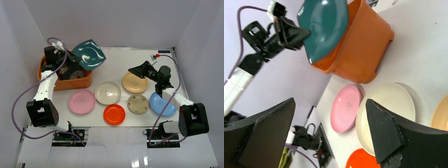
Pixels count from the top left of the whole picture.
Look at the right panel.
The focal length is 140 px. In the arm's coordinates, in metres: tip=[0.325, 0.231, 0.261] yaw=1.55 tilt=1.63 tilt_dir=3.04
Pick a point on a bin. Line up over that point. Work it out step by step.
Bin: at (360, 59)
Spot straight below the gripper: (445, 148)
Gap right in the picture: about -0.064 m
Gap up in the picture: about 0.272 m
Picture right, in the arm's axes = (cos(yaw), sin(yaw)) = (cos(1.55), sin(1.55)) = (0.021, 1.000)
Picture up, in the arm's axes = (-sin(yaw), cos(yaw)) = (-1.000, 0.021)
Move = gap right * picture right + gap up * picture up = -0.064 * (0.021, 1.000) + 0.272 * (-1.000, 0.021) = (-0.273, -0.058) m
New position = tip + move = (0.325, 0.231) + (-0.273, -0.058) = (0.052, 0.173) m
Distance to move = sqrt((-0.273)^2 + (-0.058)^2) = 0.279 m
Lined up before moving (within 0.02 m)? 0.279 >= 0.02, so no
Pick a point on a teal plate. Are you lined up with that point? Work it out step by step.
Teal plate: at (323, 24)
Spot straight below the gripper: (445, 148)
Gap right in the picture: about -0.028 m
Gap up in the picture: about 0.258 m
Picture right, in the arm's axes = (cos(yaw), sin(yaw)) = (cos(1.55), sin(1.55)) = (0.021, 1.000)
Picture up, in the arm's axes = (-sin(yaw), cos(yaw)) = (-1.000, 0.021)
Move = gap right * picture right + gap up * picture up = -0.028 * (0.021, 1.000) + 0.258 * (-1.000, 0.021) = (-0.259, -0.023) m
New position = tip + move = (0.325, 0.231) + (-0.259, -0.023) = (0.066, 0.208) m
Distance to move = sqrt((-0.259)^2 + (-0.023)^2) = 0.260 m
Lined up (within 0.02 m)? 0.260 >= 0.02, so no
